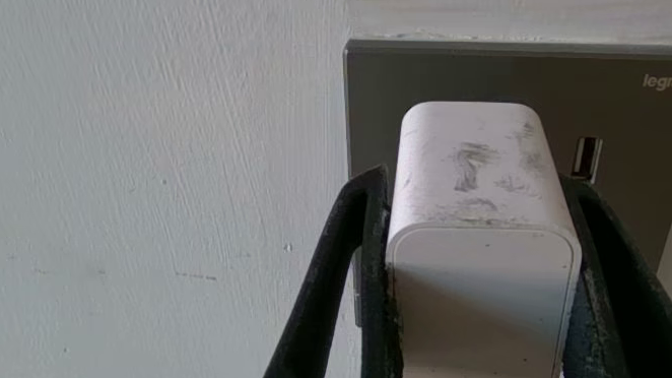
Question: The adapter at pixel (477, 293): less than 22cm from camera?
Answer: Yes

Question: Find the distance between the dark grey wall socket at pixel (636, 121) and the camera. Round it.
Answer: Approx. 16cm

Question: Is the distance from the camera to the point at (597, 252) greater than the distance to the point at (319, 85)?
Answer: No

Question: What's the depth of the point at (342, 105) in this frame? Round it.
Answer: Approx. 17cm

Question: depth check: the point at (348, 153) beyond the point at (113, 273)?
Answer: No

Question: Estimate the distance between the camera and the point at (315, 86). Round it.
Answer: Approx. 17cm

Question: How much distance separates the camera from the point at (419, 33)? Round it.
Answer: Approx. 16cm

